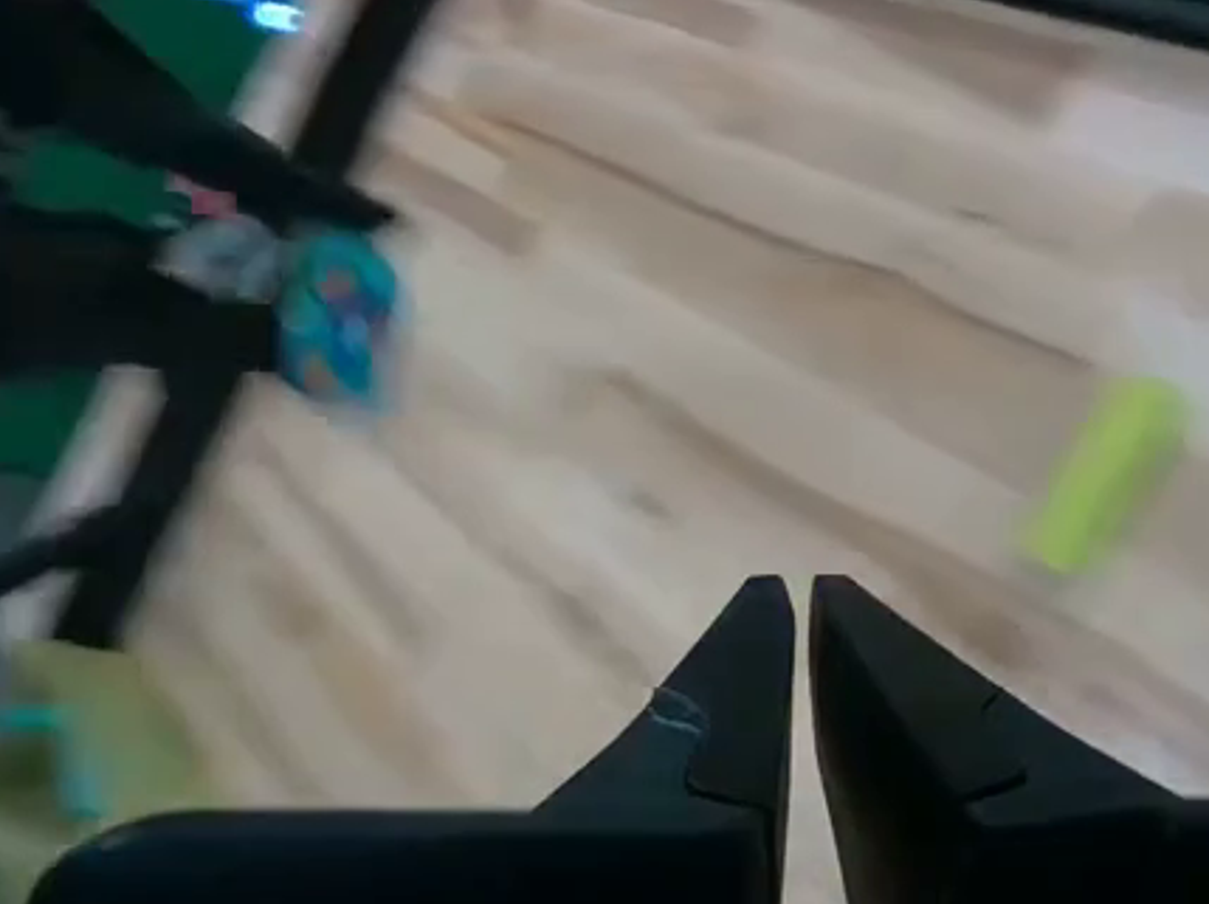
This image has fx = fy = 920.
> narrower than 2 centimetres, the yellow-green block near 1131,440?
no
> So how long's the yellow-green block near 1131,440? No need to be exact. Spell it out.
eight centimetres
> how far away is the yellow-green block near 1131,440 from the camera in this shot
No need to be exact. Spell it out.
thirty-three centimetres
